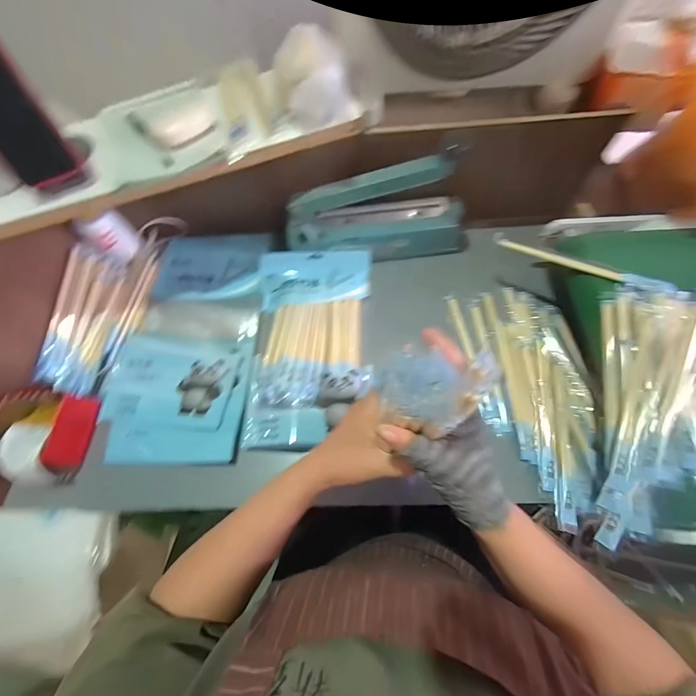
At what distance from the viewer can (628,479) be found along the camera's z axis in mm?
326

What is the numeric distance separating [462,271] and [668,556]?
910mm

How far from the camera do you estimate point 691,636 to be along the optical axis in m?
0.610

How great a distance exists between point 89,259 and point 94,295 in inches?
2.67

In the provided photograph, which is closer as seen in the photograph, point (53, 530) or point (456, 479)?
point (456, 479)

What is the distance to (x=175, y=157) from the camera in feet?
1.381

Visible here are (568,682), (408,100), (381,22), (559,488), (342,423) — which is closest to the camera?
(568,682)

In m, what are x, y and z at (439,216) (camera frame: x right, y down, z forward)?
(0.155, -0.223, 0.534)

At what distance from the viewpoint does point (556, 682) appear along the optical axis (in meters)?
0.190

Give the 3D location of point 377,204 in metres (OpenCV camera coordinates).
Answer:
(0.049, -0.240, 0.525)

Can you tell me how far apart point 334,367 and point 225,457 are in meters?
0.199

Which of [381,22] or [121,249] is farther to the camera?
[121,249]

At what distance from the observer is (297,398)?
0.439 meters

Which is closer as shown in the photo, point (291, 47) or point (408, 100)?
point (291, 47)

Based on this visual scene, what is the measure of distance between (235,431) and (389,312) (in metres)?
0.327

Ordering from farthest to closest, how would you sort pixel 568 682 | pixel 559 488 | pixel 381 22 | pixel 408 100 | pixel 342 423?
pixel 408 100 > pixel 381 22 > pixel 559 488 > pixel 342 423 > pixel 568 682

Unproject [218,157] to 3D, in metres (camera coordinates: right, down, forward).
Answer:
(-0.172, -0.252, 0.415)

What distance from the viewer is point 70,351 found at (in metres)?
0.507

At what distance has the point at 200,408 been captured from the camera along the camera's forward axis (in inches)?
18.47

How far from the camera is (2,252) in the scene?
1.505 ft

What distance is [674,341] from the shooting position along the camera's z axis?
34.6 centimetres

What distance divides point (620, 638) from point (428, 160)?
1.807 feet

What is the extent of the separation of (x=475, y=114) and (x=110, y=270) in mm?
691
